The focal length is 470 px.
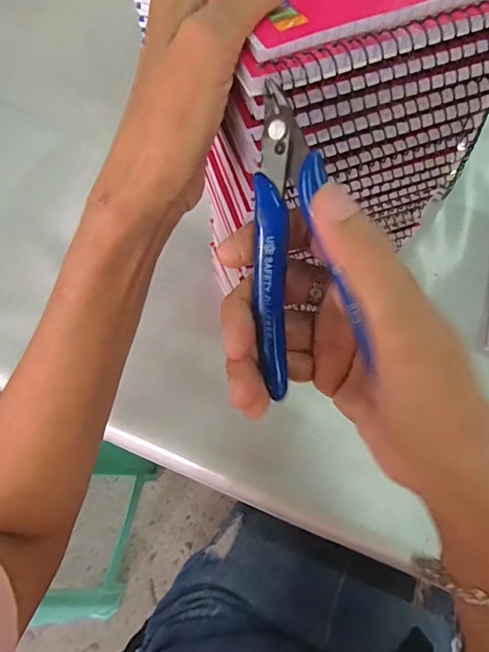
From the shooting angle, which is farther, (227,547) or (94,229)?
(227,547)

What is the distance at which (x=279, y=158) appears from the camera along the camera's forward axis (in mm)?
185

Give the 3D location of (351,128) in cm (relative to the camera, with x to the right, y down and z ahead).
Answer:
(5.0, -9.2, 21.4)

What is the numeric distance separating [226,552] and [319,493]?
0.221 metres

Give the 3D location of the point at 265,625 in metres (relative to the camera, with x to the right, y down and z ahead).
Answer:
(0.020, 0.290, 0.471)

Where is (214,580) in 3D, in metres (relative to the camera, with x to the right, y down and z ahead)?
(-0.032, 0.272, 0.518)

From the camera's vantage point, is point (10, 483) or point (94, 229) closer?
point (94, 229)

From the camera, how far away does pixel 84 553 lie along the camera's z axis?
1.084 meters

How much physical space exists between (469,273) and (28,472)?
0.424m

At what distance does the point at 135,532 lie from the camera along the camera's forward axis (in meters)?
1.105

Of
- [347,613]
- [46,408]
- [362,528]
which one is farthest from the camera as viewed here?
[347,613]

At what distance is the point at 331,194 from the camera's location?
0.548ft

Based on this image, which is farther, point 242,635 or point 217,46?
point 242,635

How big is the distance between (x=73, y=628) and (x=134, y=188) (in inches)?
44.31

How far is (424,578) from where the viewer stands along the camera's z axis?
232 millimetres

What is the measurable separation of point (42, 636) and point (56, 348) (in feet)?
3.447

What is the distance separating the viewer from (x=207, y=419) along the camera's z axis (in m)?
0.406

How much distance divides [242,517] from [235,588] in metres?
0.088

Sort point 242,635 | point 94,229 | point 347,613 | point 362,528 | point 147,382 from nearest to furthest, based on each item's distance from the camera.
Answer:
point 94,229 → point 362,528 → point 147,382 → point 242,635 → point 347,613

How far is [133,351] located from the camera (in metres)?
0.410

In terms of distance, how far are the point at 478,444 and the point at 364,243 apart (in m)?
0.080

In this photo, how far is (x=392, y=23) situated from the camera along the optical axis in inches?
7.15

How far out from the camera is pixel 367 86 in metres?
0.195
